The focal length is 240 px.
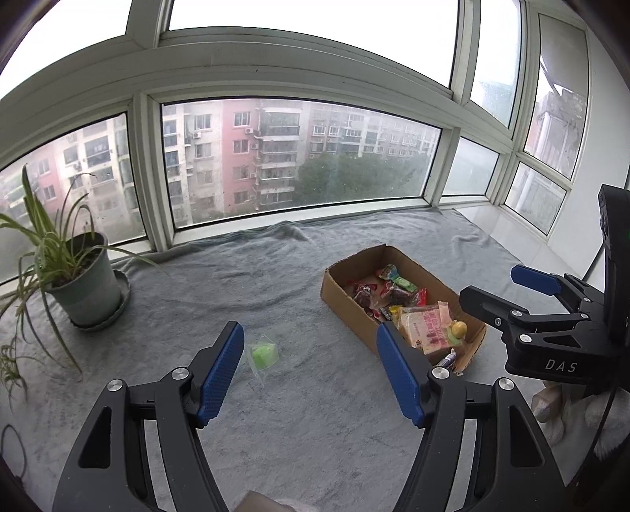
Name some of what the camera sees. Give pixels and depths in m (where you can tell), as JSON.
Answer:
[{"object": "potted spider plant", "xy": [83, 284]}, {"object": "open cardboard box", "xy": [335, 288], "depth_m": 0.364}]

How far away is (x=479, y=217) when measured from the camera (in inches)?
34.70

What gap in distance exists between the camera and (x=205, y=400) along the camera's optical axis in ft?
0.21

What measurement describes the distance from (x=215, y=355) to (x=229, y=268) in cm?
38.7

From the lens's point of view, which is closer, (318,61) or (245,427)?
(245,427)

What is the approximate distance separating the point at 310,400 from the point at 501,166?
1.50m

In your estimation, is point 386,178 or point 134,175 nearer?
point 134,175

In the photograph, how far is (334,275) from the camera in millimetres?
407

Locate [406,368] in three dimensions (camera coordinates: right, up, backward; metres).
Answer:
(0.036, -0.039, -0.079)

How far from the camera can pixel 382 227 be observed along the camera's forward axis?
65.4cm

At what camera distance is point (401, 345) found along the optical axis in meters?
0.09

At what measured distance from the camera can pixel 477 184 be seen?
1024 mm

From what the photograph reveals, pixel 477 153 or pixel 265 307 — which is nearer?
pixel 265 307

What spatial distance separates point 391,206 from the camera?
0.74 m

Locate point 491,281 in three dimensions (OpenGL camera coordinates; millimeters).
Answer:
(490, -52, -521)

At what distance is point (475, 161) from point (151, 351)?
1.34 m

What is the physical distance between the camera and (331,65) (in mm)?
355

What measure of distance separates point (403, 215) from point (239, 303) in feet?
1.95
